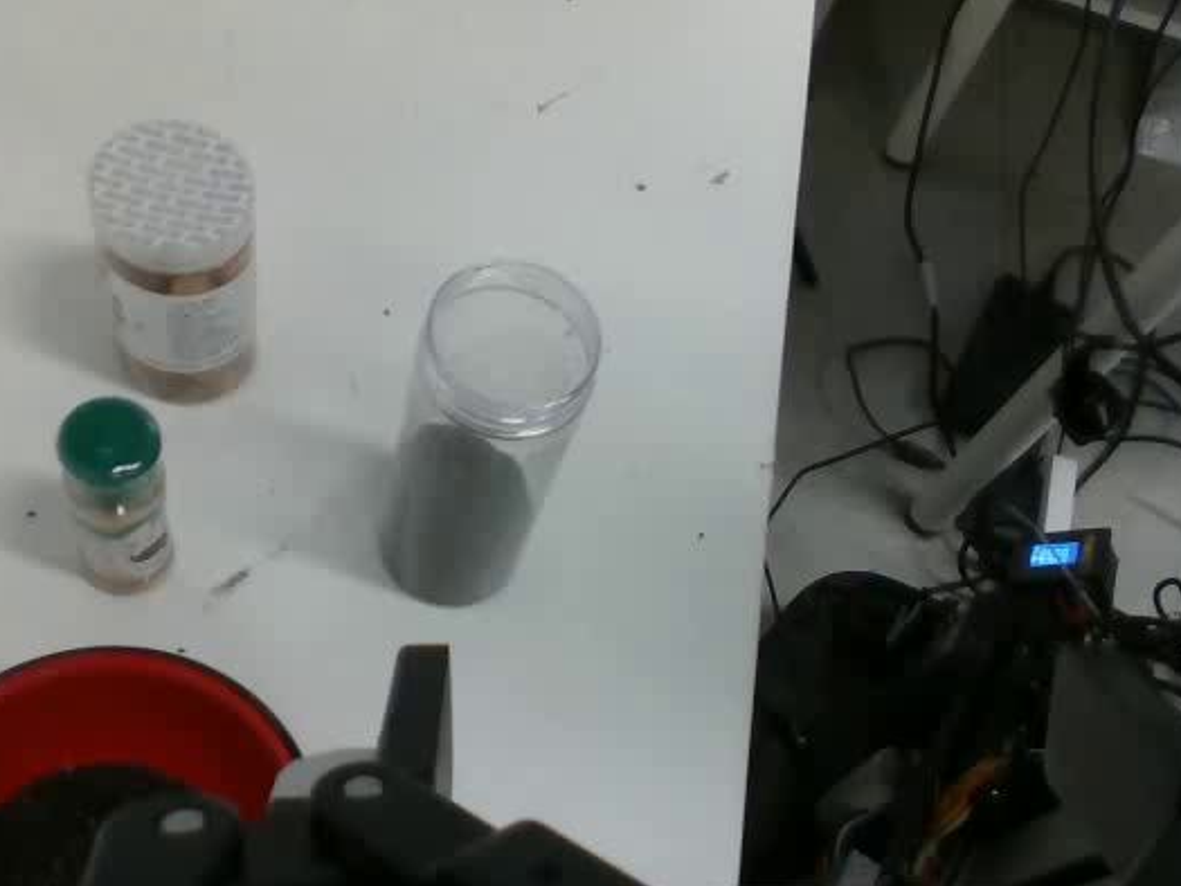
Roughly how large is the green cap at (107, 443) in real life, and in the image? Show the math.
True size ≈ 3.6 cm
Edge pixels: (57, 443), (160, 443)
Size in pixels = 160 − 57 = 103 px
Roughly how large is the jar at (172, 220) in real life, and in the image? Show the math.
True size ≈ 12.6 cm
Edge pixels: (170, 121), (177, 398)
Size in pixels = √((177 − 170)² + (398 − 121)²) = 277 px
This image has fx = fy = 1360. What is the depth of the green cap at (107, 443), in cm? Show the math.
Depth = focal length × true size ÷ size in pixels = 1360 × 3.6 ÷ 103 = 47.5 cm
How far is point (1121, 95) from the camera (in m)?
1.564
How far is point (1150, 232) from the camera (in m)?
1.481
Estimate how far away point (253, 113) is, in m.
0.704
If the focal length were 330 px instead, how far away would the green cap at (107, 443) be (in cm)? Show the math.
Depth = focal length × true size ÷ size in pixels = 330 × 3.6 ÷ 103 = 11.5 cm
